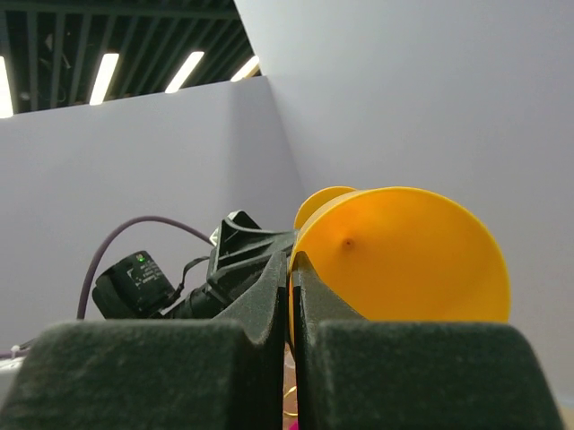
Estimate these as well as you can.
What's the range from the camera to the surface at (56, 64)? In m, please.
2.509 m.
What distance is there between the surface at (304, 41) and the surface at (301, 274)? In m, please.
0.943 m.
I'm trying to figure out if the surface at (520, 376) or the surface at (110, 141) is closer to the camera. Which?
The surface at (520, 376).
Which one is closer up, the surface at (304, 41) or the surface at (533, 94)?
The surface at (533, 94).
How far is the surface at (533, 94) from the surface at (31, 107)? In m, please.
3.668 m.
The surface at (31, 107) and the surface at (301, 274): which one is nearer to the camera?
The surface at (301, 274).
